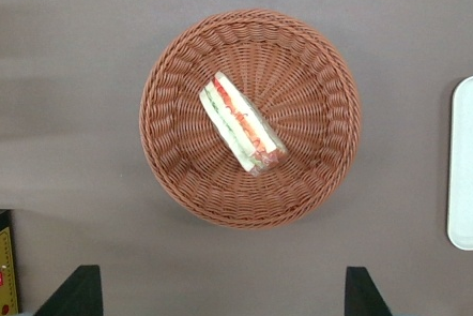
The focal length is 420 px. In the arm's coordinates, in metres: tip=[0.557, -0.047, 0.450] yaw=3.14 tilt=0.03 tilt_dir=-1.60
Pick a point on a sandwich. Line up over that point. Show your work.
Sandwich: at (243, 122)
Going straight down, the gripper lands at: (245, 144)
Offset right in the image: about -0.003 m
Offset up in the image: about 0.025 m
Image right, in the arm's axes = (cos(yaw), sin(yaw)) = (cos(3.14), sin(3.14)) = (-1.000, 0.002)
Image up, in the arm's axes = (-sin(yaw), cos(yaw)) = (-0.002, -1.000)
Move = offset right * image right + offset up * image up = -0.003 * (-1.000, 0.002) + 0.025 * (-0.002, -1.000) = (0.003, -0.025) m
Goal = tip + move = (0.557, -0.047) + (0.003, -0.025) = (0.560, -0.072) m
Length of the move = sqrt(0.003^2 + (-0.025)^2) = 0.025 m
Lined up already (within 0.02 m)? 0.025 >= 0.02, so no
